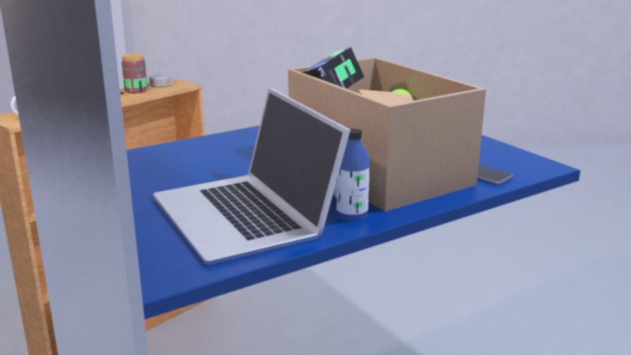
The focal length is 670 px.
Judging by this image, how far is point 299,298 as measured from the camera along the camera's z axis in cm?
280.4

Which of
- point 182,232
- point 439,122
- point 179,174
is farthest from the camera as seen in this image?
point 179,174

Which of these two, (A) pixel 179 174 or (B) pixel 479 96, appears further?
(A) pixel 179 174

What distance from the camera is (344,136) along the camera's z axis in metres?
1.209

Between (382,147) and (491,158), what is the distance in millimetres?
448

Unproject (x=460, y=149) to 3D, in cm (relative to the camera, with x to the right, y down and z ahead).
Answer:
(31.1, -5.9, 143.9)

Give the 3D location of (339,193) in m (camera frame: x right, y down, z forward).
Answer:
(0.046, 0.031, 1.321)

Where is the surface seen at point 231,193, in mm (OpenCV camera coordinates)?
(-178, 34, 1425)

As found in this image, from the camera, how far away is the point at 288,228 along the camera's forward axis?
1.269m

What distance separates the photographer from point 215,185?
1.464 metres

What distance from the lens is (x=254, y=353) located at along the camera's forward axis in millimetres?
2458

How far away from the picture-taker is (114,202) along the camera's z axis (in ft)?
3.209

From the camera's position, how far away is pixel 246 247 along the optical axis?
1.199 meters

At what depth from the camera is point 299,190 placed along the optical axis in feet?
4.338

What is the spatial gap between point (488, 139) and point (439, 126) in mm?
470

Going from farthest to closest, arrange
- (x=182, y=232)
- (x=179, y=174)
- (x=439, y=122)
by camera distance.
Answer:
(x=179, y=174)
(x=439, y=122)
(x=182, y=232)

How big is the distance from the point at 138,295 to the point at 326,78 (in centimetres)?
70.0

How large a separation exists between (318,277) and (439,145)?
1.659 m

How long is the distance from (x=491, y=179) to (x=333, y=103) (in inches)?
15.68

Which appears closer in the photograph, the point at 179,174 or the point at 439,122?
the point at 439,122

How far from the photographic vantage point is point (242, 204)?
1.371 metres

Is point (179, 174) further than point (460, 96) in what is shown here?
Yes

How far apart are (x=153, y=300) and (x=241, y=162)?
2.038 ft
